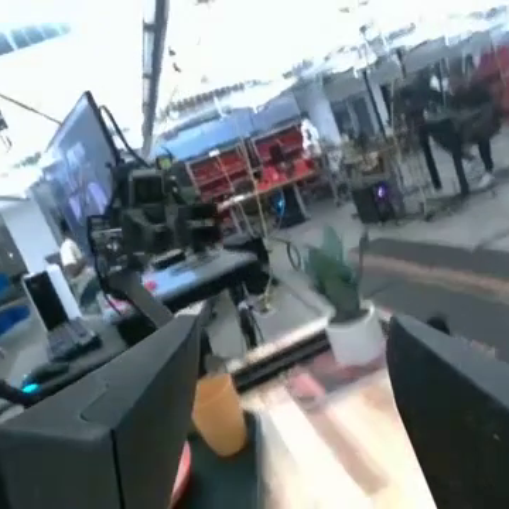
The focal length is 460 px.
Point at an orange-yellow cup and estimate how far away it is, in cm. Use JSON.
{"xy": [219, 419], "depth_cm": 71.0}
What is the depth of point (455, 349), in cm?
8.3
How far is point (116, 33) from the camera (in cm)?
428.3
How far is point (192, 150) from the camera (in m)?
4.906
